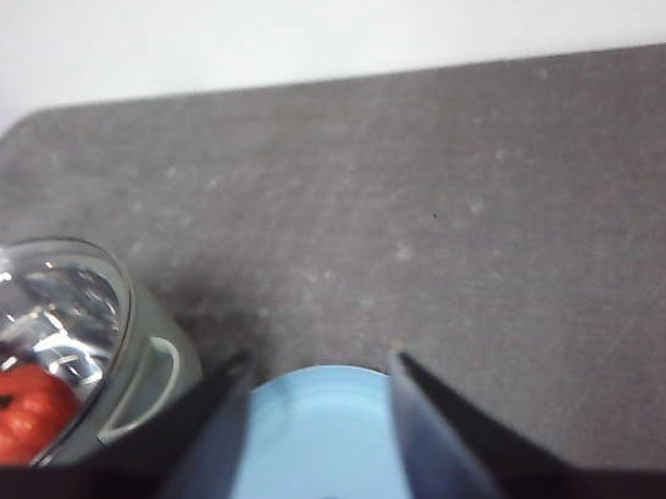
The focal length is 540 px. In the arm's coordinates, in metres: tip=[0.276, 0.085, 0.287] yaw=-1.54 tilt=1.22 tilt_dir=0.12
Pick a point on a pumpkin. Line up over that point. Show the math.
Pumpkin: at (13, 416)
Going straight down, the gripper lands: below the image
Gap right in the image ≈ -0.251 m
Gap up in the image ≈ 0.121 m
Image right, in the arm's axes = (cos(yaw), sin(yaw)) = (cos(-1.54), sin(-1.54)) = (0.031, -1.000)
Image up, in the arm's axes = (-sin(yaw), cos(yaw)) = (1.000, 0.031)
Move = gap right × image right + gap up × image up = -0.251 × (0.031, -1.000) + 0.121 × (1.000, 0.031) = (0.113, 0.255) m
Target = tip + move = (0.276, 0.085) + (0.113, 0.255) = (0.389, 0.340) m
Distance to move = √(0.113² + 0.255²) = 0.279 m
Already lined up (within 0.02 m)? 0.279 ≥ 0.02, so no
